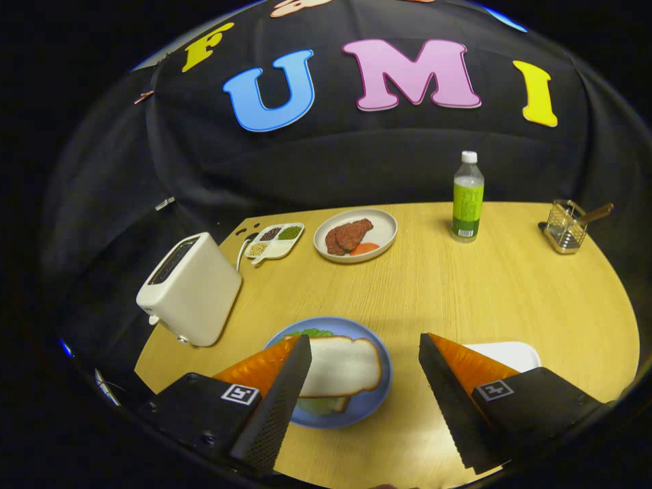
Distance of the spot at (374, 117) from the lens?
Answer: The distance from the camera to the spot at (374, 117) comes out to 20.4 inches.
Depth reading at the spot at (369, 187)?
Answer: The spot at (369, 187) appears at a camera distance of 26.4 inches.
How much farther into the scene does the spot at (187, 180) lie than the spot at (209, 307)?
Answer: The front-to-back separation from the spot at (209, 307) back to the spot at (187, 180) is 18.5 inches.
